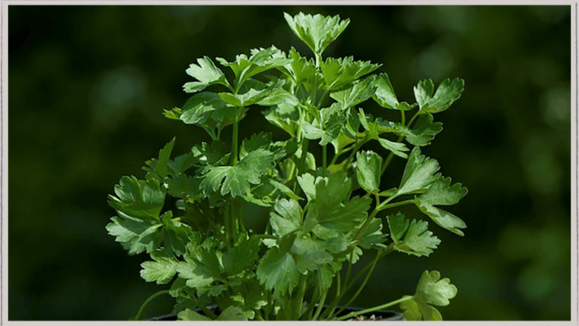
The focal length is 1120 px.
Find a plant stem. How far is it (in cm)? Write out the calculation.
Location: (374, 308)
Endpoints: (336, 320), (413, 297)
Size in pixels = sqrt((413 - 336)^2 + (320 - 297)^2) = 80 px
Actual size ≈ 4.4 cm
Depth = focal length * actual size / size in pixels = 1120 * 4.4 / 80 = 61.6 cm
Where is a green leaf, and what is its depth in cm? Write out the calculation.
Location: (238, 174)
Endpoints: (203, 190), (273, 158)
Size in pixels = sqrt((273 - 203)^2 + (190 - 158)^2) = 77 px
Actual size ≈ 3.9 cm
Depth = focal length * actual size / size in pixels = 1120 * 3.9 / 77 = 56.7 cm
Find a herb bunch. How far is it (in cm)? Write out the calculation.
Location: (291, 189)
Endpoints: (129, 253), (459, 96)
Size in pixels = sqrt((459 - 129)^2 + (253 - 96)^2) = 365 px
Actual size ≈ 19.4 cm
Depth = focal length * actual size / size in pixels = 1120 * 19.4 / 365 = 59.5 cm
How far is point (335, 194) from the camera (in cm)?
54.6
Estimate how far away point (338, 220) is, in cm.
54.8
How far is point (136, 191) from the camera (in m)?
0.592
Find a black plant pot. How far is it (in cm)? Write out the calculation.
Location: (347, 310)
Endpoints: (148, 319), (402, 316)
Size in pixels = sqrt((402 - 148)^2 + (319 - 316)^2) = 254 px
Actual size ≈ 14.5 cm
Depth = focal length * actual size / size in pixels = 1120 * 14.5 / 254 = 63.9 cm
